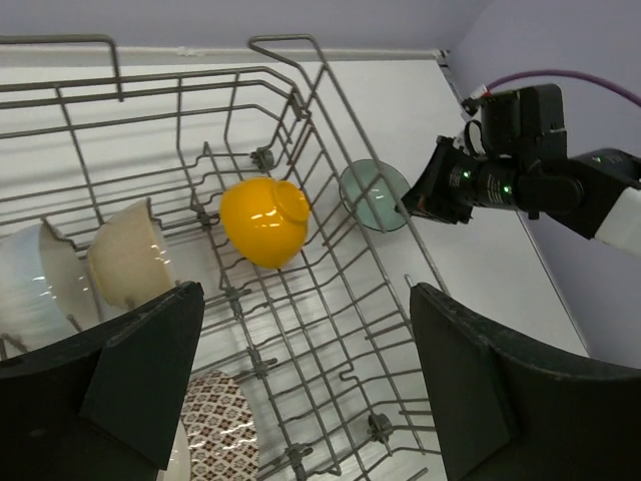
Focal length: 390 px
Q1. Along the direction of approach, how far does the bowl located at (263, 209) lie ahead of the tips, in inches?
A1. ~8 inches

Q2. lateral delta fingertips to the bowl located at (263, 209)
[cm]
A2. Left by 6 centimetres

